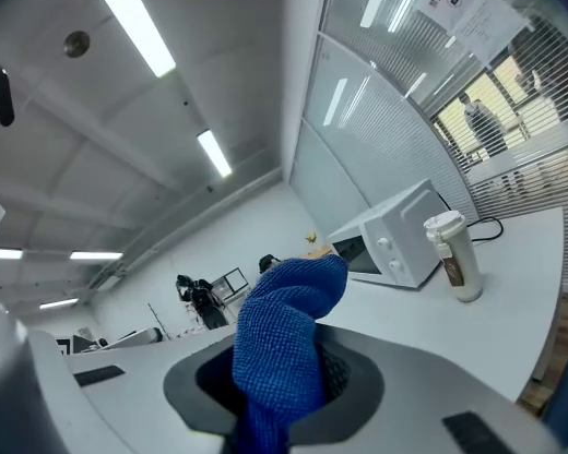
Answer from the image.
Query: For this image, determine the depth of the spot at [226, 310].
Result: 3469 millimeters
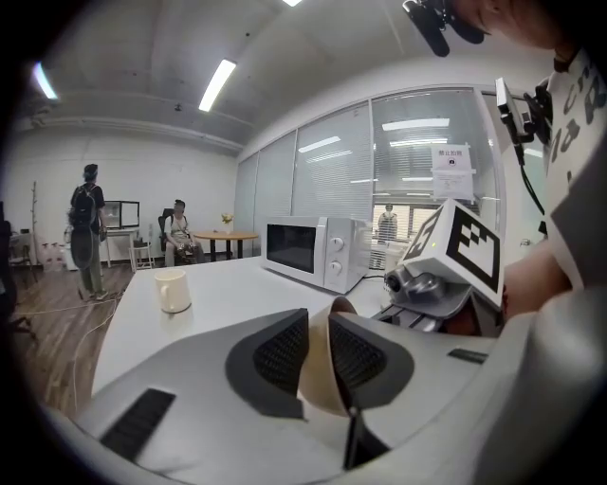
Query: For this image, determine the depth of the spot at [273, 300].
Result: 388 millimeters
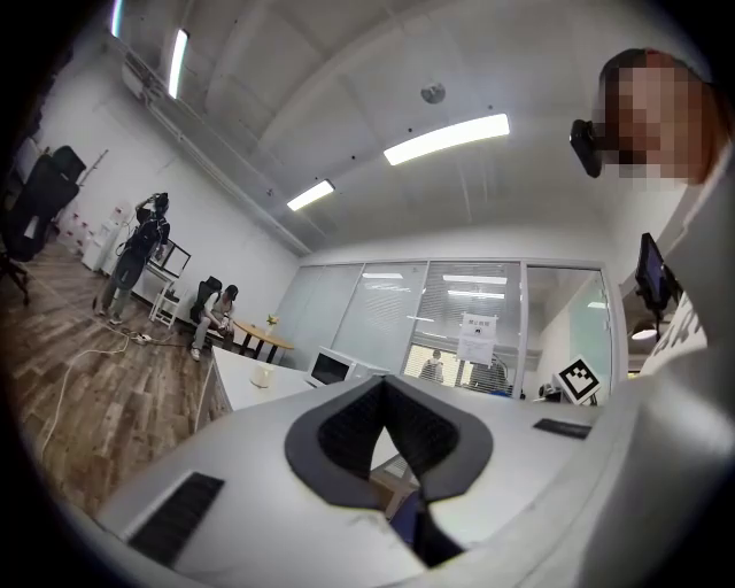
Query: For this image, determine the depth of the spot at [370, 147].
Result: 2198 millimeters
